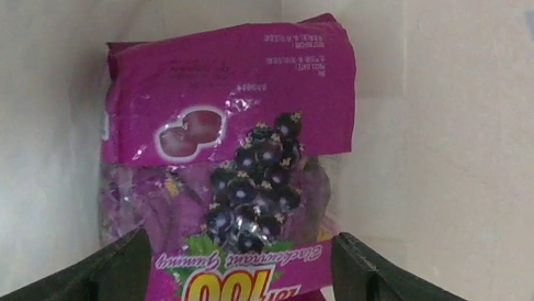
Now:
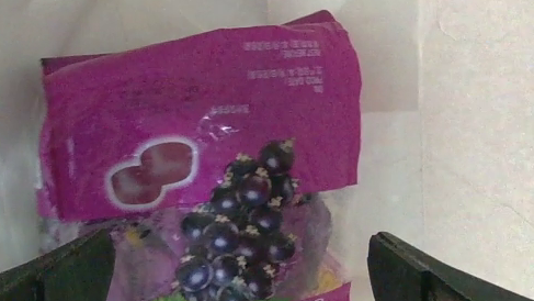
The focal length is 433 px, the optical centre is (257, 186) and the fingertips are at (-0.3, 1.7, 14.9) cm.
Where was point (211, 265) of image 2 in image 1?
[232, 212]
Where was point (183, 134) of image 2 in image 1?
[215, 105]
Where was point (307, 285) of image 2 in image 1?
[309, 232]
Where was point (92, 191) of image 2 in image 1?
[145, 144]
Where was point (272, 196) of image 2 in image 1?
[283, 157]
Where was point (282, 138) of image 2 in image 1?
[292, 111]
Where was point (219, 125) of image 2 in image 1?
[243, 99]
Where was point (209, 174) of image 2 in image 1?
[234, 137]
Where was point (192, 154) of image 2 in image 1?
[221, 121]
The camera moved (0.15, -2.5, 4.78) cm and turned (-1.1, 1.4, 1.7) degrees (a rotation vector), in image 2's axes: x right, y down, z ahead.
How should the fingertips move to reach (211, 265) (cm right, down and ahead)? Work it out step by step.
Match in image 1: (232, 212)
Lens distortion: small
With the camera's turn undone = (232, 212) rotated by (1.1, -1.4, -1.7) degrees = (222, 205)
Disparity in y = 205 - 265 = -60 px
Pixels from centre = 205 - 186 = 19 px
Depth = (focal length * move down - pixels from centre * move ahead) / disparity = (433 * (-2.5) - 19 * 4.78) / (-60) = (-1082.5 - 90.82) / (-60) = -1173.32 / (-60) = 19.6 cm
Right of the camera = (x - centre x) * depth / focal length = (211 - 257) * 19.6 / 433 = -2.1 cm
Down from the camera = (y - centre y) * depth / focal length = (265 - 186) * 19.6 / 433 = 3.6 cm
From the fingertips = (right, down, depth) - fingertips = (-2.1, 3.6, 19.6) - (-0.3, 1.7, 14.9) = (-1.8, 1.9, 4.7) cm
If I closed now, would that point be between the fingertips? no
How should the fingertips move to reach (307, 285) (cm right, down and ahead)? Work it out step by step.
Match in image 1: (309, 232)
Lens distortion: small
With the camera's turn undone = (309, 232) rotated by (1.1, -1.4, -1.7) degrees = (299, 222)
Disparity in y = 222 - 285 = -63 px
Pixels from centre = 222 - 186 = 36 px
Depth = (focal length * move down - pixels from centre * move ahead) / disparity = (433 * (-2.5) - 36 * 4.78) / (-63) = (-1082.5 - 172.08) / (-63) = -1254.58 / (-63) = 19.9 cm
Right of the camera = (x - centre x) * depth / focal length = (307 - 257) * 19.9 / 433 = 2.3 cm
Down from the camera = (y - centre y) * depth / focal length = (285 - 186) * 19.9 / 433 = 4.5 cm
From the fingertips = (right, down, depth) - fingertips = (2.3, 4.5, 19.9) - (-0.3, 1.7, 14.9) = (2.6, 2.8, 5.0) cm
If I closed now, would that point be between the fingertips? no
